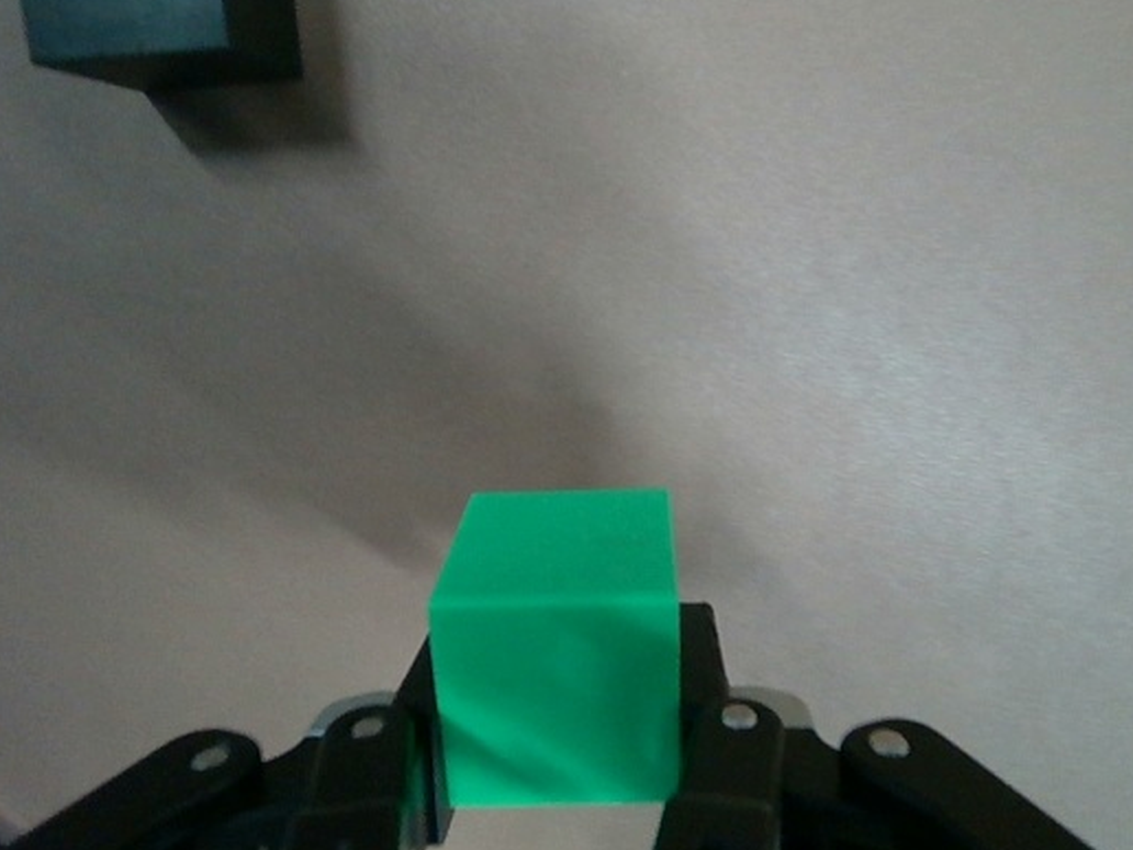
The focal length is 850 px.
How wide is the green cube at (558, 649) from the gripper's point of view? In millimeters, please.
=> 35 mm.
